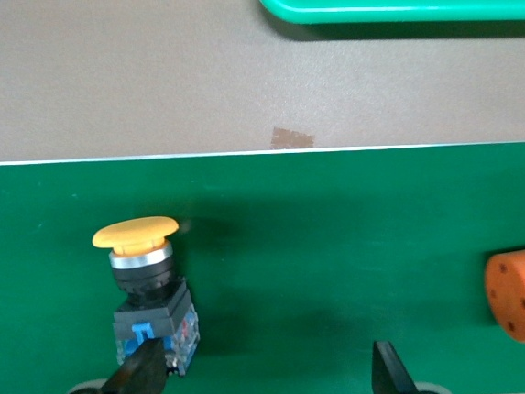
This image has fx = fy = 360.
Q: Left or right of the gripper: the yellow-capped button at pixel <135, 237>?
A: Left, that's it.
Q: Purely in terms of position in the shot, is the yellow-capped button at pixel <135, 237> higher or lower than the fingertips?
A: In the shot, the yellow-capped button at pixel <135, 237> appears higher than the fingertips.
